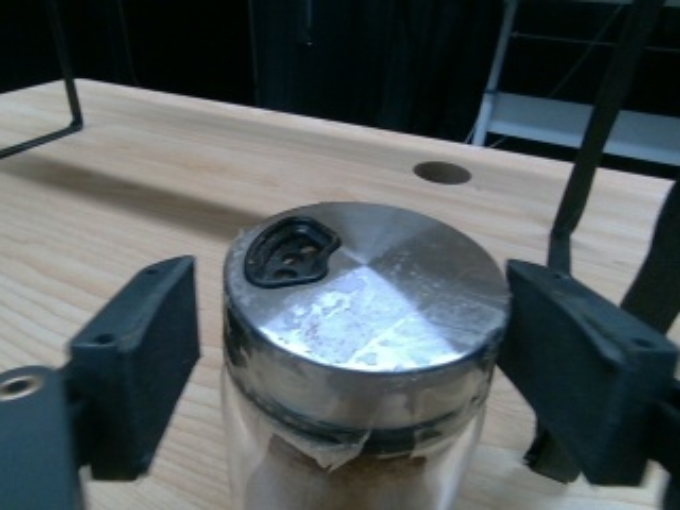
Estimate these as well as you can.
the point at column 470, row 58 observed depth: 1.874 metres.
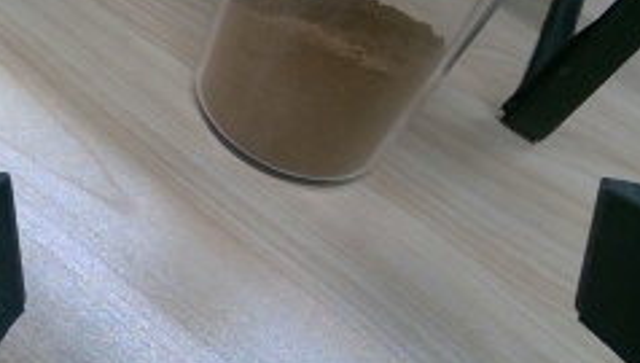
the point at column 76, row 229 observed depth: 0.118 metres.
